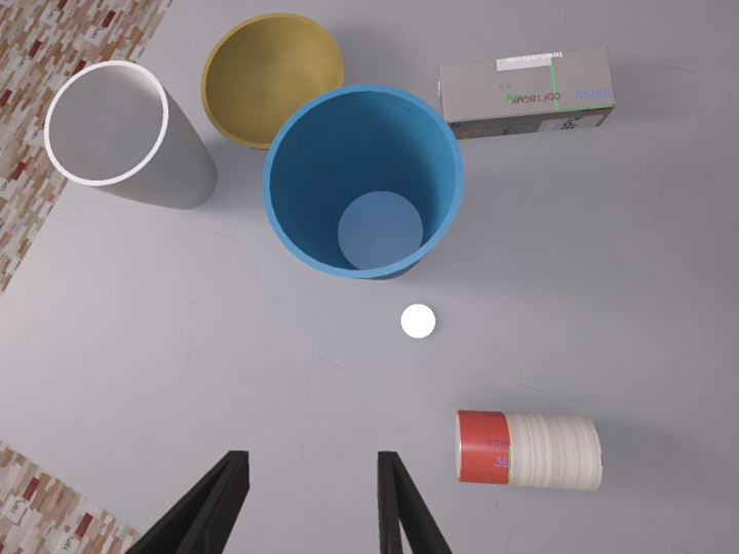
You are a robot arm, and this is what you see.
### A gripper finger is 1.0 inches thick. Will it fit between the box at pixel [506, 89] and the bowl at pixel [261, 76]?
Yes.

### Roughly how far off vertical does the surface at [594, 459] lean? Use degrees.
Approx. 88°.

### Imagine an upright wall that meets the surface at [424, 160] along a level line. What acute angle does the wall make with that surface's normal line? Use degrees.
Approx. 82°.

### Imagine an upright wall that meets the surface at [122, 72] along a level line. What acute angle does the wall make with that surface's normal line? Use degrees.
Approx. 87°.

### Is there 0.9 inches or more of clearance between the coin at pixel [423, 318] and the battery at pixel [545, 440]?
Yes.

